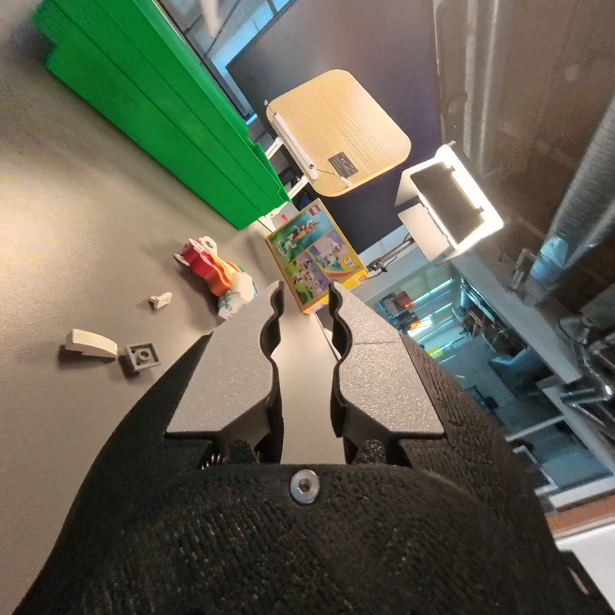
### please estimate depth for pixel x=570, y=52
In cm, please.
205.3 cm

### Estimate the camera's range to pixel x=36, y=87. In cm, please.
21.6 cm

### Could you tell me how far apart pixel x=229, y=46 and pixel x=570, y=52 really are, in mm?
2751 mm

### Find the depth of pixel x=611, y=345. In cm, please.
308.1 cm

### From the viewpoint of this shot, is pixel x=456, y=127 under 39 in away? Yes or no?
no

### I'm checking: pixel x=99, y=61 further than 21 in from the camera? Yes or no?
no

